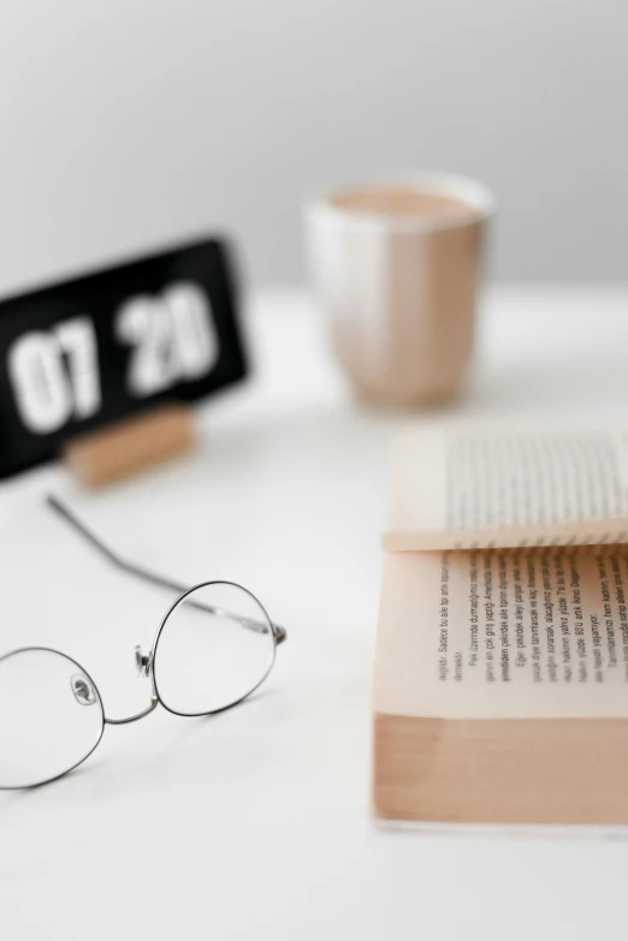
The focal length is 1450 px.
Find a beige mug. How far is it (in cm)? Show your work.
Pixel: (402, 283)
Edges: (402, 182), (402, 405)
Apparent size = 405 - 182 = 223 px
Physical size ≈ 9.5 cm
Depth = focal length × physical size / apparent size = 1450 × 9.5 / 223 = 61.8 cm
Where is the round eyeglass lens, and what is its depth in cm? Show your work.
Pixel: (212, 649)
Edges: (173, 712), (248, 591)
Apparent size = √((248 - 173)² + (712 - 591)²) = 142 px
Physical size ≈ 4.5 cm
Depth = focal length × physical size / apparent size = 1450 × 4.5 / 142 = 46.0 cm
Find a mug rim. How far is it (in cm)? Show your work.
Pixel: (409, 220)
Edges: (306, 210), (493, 198)
Apparent size = √((493 - 306)² + (210 - 198)²) = 187 px
Physical size ≈ 8.3 cm
Depth = focal length × physical size / apparent size = 1450 × 8.3 / 187 = 64.4 cm
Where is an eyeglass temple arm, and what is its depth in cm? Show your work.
Pixel: (149, 573)
Edges: (46, 501), (279, 643)
Apparent size = √((279 - 46)² + (643 - 501)²) = 273 px
Physical size ≈ 9.9 cm
Depth = focal length × physical size / apparent size = 1450 × 9.9 / 273 = 52.6 cm
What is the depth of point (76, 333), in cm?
57.2
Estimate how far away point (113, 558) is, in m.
0.524
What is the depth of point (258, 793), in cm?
42.8
